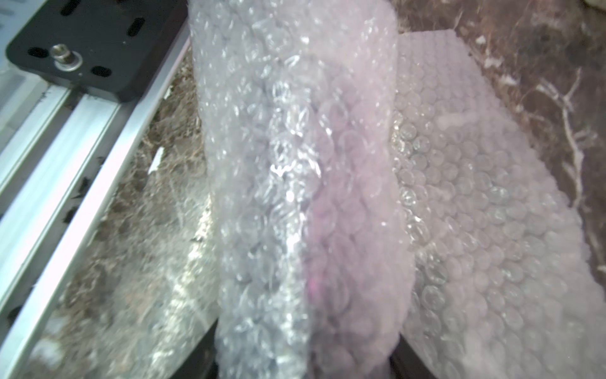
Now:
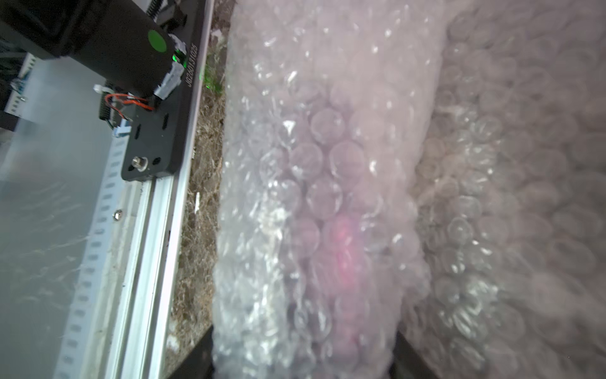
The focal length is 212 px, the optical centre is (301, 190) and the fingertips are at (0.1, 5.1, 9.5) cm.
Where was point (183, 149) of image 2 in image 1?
[152, 80]
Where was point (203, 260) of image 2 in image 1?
[147, 241]
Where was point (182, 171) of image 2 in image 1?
[140, 106]
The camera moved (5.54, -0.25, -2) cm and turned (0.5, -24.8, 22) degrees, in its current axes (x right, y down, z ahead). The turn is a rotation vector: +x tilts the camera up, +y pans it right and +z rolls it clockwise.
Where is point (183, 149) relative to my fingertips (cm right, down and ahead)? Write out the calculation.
In image 1: (152, 80)
Lens distortion: small
Without the rotation = (152, 80) rotated by (-0.5, 24.8, -22) degrees = (239, 139)
Parallax in x = 239 − 183 = 56 px
Pixels from centre = 239 − 301 = -62 px
Depth = (focal length × move right − pixels from centre × move ahead) / parallax = (212 × 5.54 − (-62) × (-2)) / 56 = (1174.48 − 124) / 56 = 1050.48 / 56 = 18.8 cm
Right of the camera ≈ -10.4 cm
Down from the camera ≈ -3.4 cm
Offset = (right, down, depth) − fingertips = (-10.4, -3.4, 18.8) − (0.1, 5.1, 9.5) = (-10.5, -8.5, 9.3) cm
Would closing now pinch that exact spot? no
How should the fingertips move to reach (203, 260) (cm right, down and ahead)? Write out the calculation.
In image 1: (147, 241)
Lens distortion: small
Without the rotation = (147, 241) rotated by (-0.5, 24.8, -22) degrees = (281, 264)
Parallax in x = 281 − 203 = 78 px
Pixels from centre = 281 − 301 = -20 px
Depth = (focal length × move right − pixels from centre × move ahead) / parallax = (212 × 5.54 − (-20) × (-2)) / 78 = (1174.48 − 40) / 78 = 1134.48 / 78 = 14.5 cm
Right of the camera ≈ -6.7 cm
Down from the camera ≈ 4.4 cm
Offset = (right, down, depth) − fingertips = (-6.7, 4.4, 14.5) − (0.1, 5.1, 9.5) = (-6.8, -0.7, 5.0) cm
Would closing now pinch that exact spot? no
